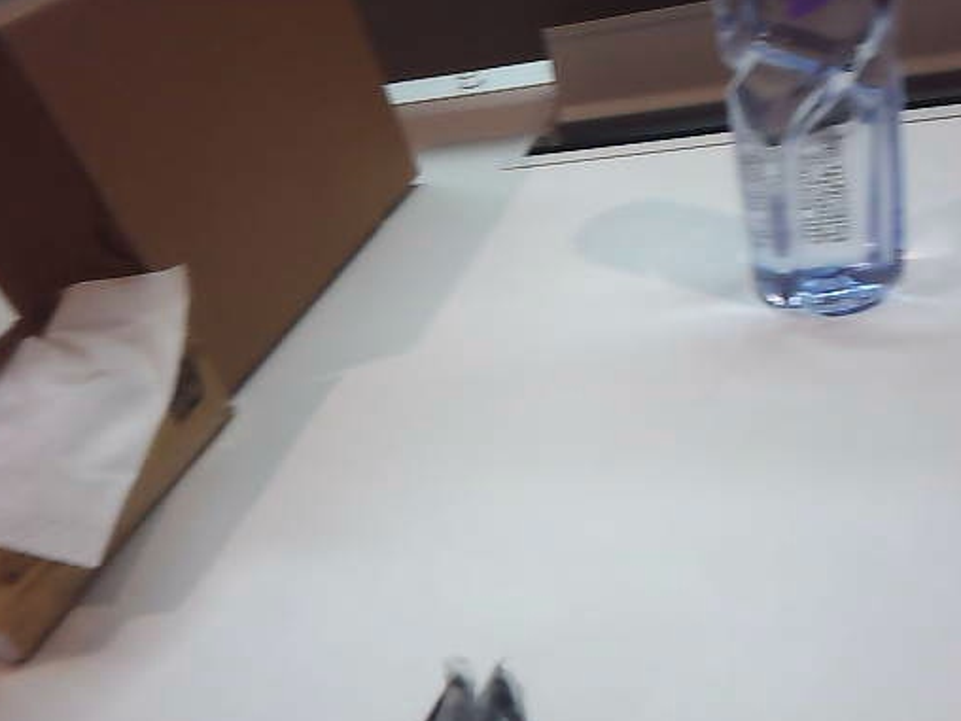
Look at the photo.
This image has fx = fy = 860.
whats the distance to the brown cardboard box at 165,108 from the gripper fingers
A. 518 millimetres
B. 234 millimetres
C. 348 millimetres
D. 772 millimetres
C.
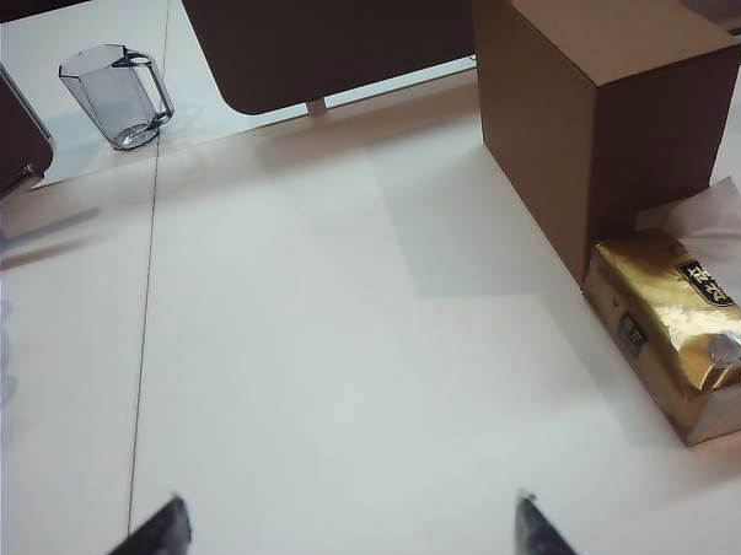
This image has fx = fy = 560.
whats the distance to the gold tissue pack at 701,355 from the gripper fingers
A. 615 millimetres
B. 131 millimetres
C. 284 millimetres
C.
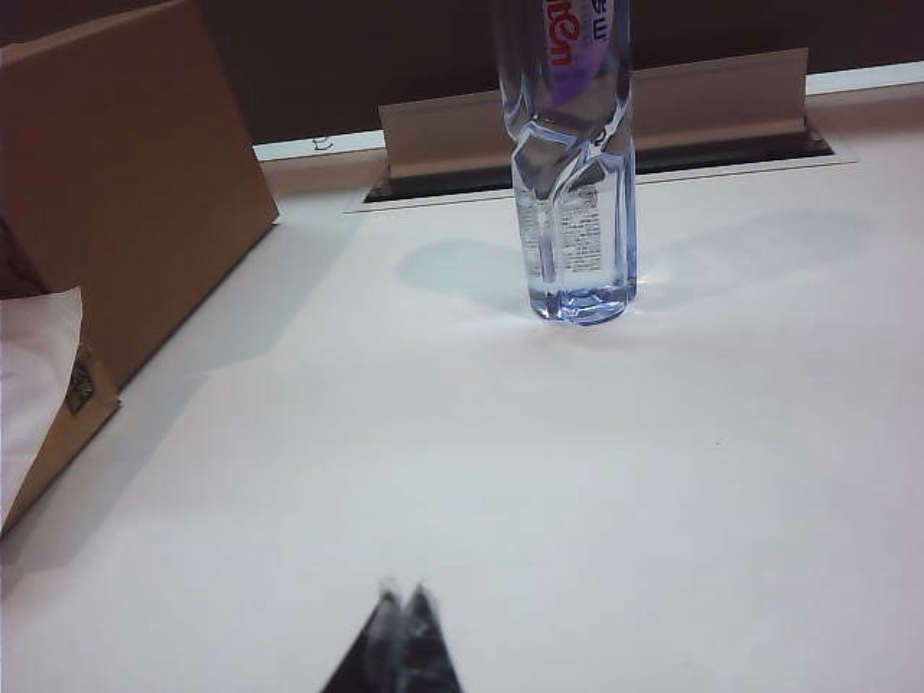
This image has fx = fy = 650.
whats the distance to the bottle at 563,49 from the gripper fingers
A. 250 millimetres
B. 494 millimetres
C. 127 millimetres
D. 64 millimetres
A.
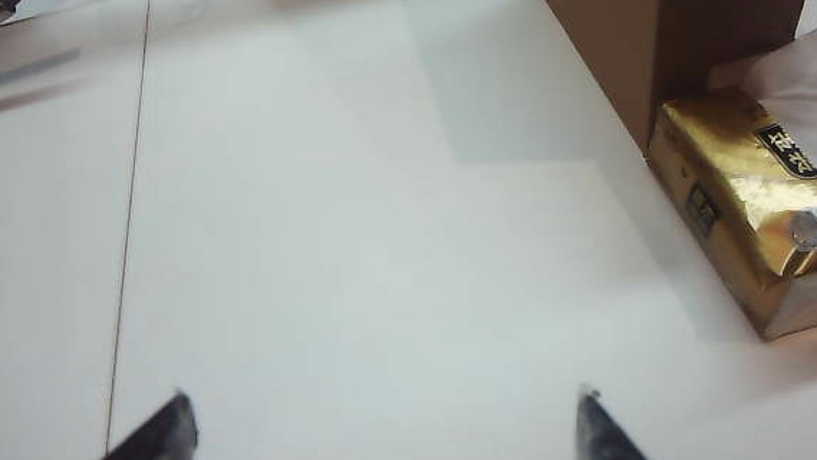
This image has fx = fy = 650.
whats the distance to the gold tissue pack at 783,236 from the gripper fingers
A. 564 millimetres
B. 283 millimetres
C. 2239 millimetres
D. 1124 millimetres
B.
